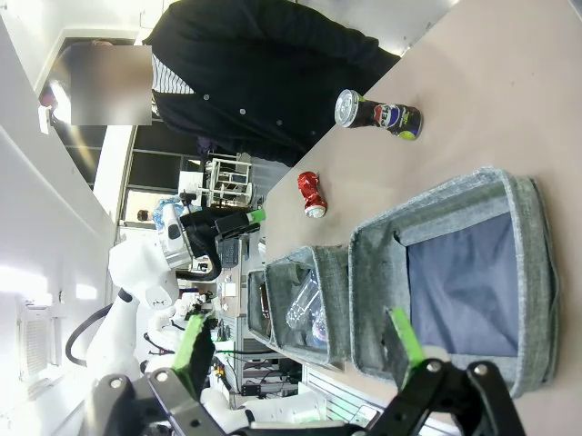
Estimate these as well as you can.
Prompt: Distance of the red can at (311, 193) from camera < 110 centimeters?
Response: Yes

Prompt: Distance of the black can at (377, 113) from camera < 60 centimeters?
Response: Yes

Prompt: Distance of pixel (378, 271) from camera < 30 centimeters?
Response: No

